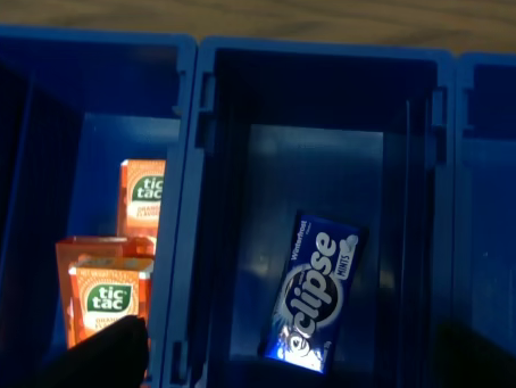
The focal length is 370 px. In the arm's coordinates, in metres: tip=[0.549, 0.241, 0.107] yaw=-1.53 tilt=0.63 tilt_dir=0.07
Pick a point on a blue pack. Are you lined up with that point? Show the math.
Blue pack: at (314, 286)
Where the gripper would land if lowered vertically: (300, 286)
Gap right in the picture ≈ 0.007 m
Gap up in the picture ≈ 0.001 m
Picture right, in the arm's axes = (cos(yaw), sin(yaw)) = (cos(-1.53), sin(-1.53)) = (0.041, -0.999)
Picture up, in the arm's axes = (-sin(yaw), cos(yaw)) = (0.999, 0.041)
Move = gap right × picture right + gap up × picture up = 0.007 × (0.041, -0.999) + 0.001 × (0.999, 0.041) = (0.001, -0.007) m
Goal = tip + move = (0.549, 0.241) + (0.001, -0.007) = (0.550, 0.234) m
Distance to move = √(0.001² + (-0.007)²) = 0.007 m
Lined up (within 0.02 m)? 0.007 < 0.02, so yes
